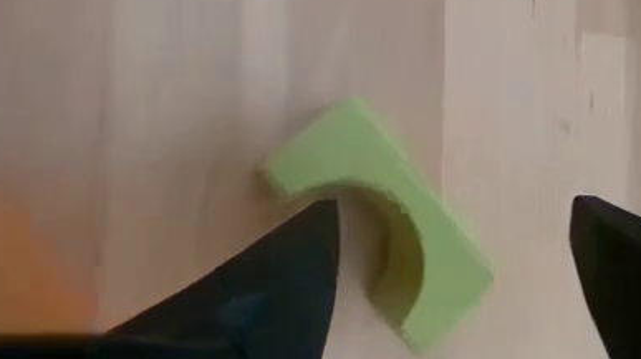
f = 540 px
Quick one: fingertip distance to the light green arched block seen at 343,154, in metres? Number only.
0.04
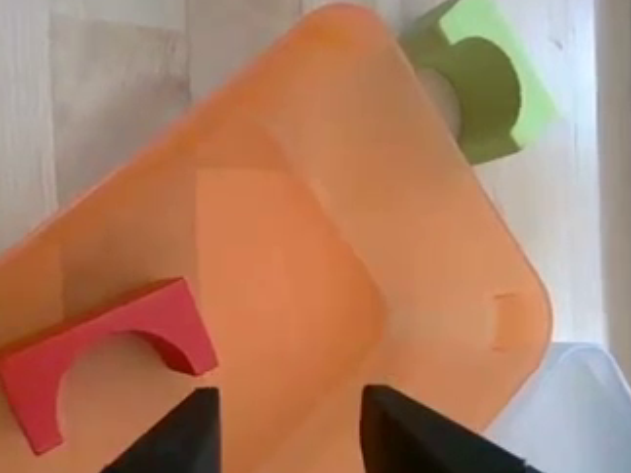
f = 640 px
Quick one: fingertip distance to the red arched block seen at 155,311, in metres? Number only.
0.09
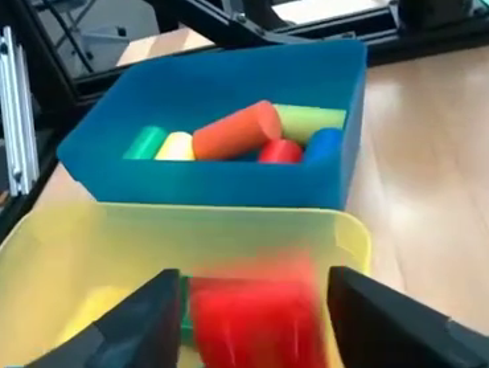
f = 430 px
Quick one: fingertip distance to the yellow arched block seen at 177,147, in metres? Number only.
0.21
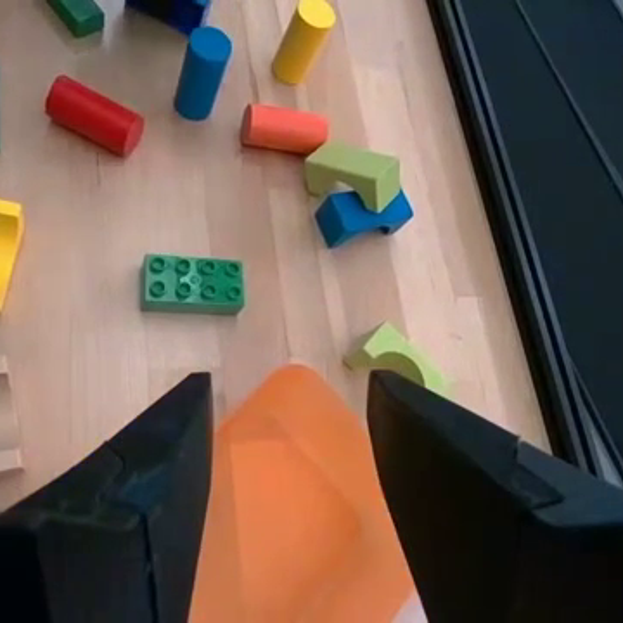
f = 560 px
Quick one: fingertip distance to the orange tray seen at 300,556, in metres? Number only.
0.26
